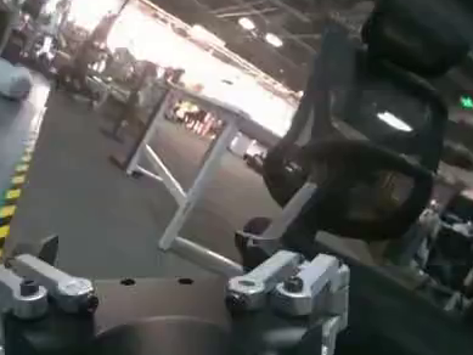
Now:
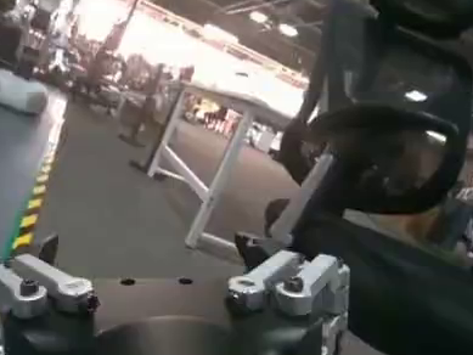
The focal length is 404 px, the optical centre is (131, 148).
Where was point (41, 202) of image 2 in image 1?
[20, 193]
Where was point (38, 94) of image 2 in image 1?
[23, 79]
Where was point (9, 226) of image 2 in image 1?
out of view
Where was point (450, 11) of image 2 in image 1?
[433, 52]
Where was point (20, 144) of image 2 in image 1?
[0, 129]
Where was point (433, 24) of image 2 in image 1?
[417, 63]
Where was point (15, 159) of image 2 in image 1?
out of view
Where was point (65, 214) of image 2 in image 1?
[42, 207]
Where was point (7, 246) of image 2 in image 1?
out of view
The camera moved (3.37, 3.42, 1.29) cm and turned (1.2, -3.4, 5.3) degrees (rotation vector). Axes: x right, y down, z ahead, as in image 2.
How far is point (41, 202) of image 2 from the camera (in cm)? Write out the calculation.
Match in image 1: (20, 193)
Lens distortion: small
Corrected for the turn = (20, 193) rotated by (-1.2, 3.4, -5.3) degrees = (50, 210)
Shift in x = 50 − 41 = 9 px, too small to triangulate
Depth ≈ 179.4 cm
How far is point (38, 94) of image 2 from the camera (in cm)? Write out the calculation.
Match in image 1: (23, 79)
Lens distortion: small
Corrected for the turn = (23, 79) rotated by (-1.2, 3.4, -5.3) degrees = (43, 98)
Shift in x = 43 − 38 = 5 px, too small to triangulate
Depth ≈ 376.8 cm
